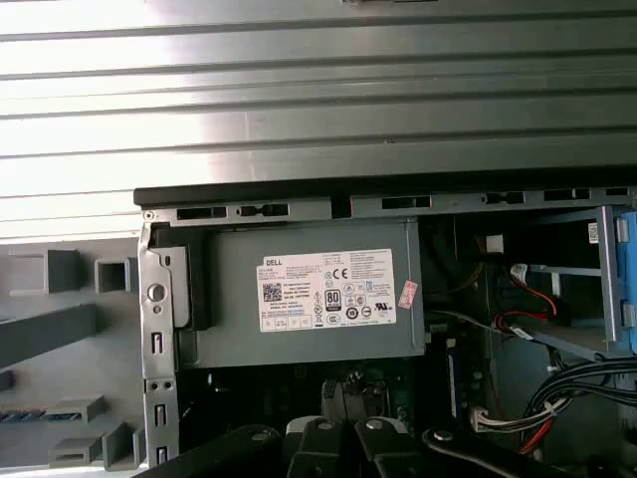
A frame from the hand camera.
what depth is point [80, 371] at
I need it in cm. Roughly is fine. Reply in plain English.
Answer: Roughly 37 centimetres from the viewpoint.
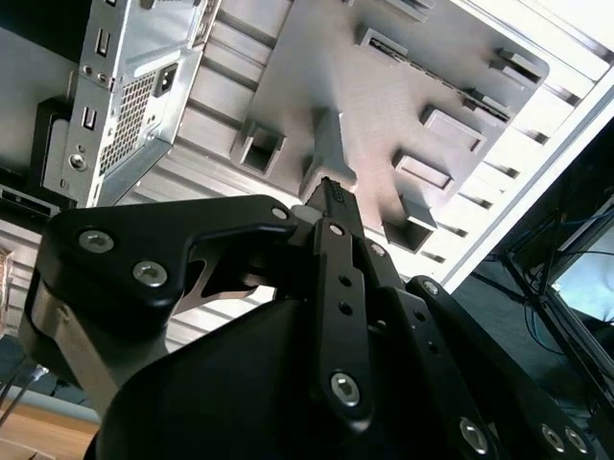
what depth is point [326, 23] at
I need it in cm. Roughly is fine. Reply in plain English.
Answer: Roughly 31 centimetres from the viewpoint.
